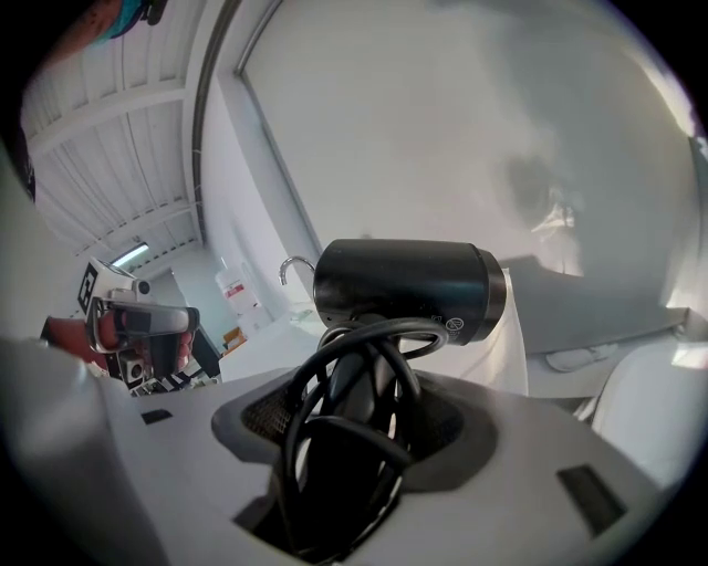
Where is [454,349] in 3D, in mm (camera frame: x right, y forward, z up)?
(172, 251, -115)

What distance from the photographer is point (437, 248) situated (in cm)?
10.8

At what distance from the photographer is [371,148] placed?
44.4cm

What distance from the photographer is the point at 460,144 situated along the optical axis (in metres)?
0.301

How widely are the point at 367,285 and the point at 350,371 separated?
5.2 centimetres

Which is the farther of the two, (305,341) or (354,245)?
(305,341)

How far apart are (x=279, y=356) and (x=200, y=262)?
3846 millimetres

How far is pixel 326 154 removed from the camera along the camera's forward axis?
1.777 ft

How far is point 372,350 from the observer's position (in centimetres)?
8.8

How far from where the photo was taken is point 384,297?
105 mm

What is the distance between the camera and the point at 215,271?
3.021m

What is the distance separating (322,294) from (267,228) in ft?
2.683

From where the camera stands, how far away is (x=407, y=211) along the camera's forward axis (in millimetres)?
477

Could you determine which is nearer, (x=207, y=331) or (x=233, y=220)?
(x=233, y=220)

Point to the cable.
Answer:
[360,430]

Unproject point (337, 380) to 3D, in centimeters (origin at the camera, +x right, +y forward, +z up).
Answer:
(-0.9, 8.3, -5.3)

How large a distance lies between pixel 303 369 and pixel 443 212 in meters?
0.495

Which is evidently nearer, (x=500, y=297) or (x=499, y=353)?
(x=500, y=297)
